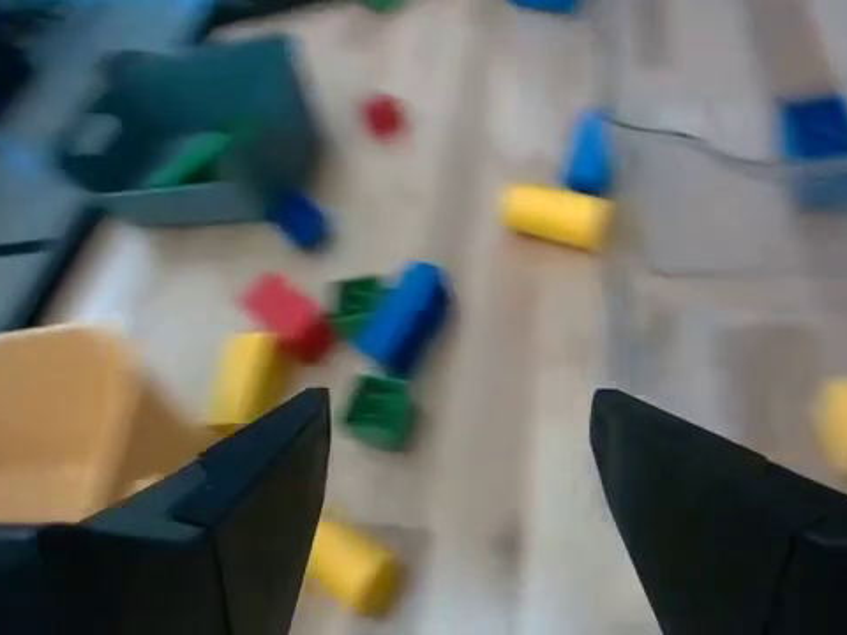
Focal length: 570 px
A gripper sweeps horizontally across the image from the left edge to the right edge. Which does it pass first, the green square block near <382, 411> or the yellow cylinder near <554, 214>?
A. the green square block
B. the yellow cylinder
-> A.
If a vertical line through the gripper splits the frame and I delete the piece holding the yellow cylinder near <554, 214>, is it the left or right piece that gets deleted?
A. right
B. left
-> A.
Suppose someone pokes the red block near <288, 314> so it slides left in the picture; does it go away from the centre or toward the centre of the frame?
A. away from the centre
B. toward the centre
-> A.
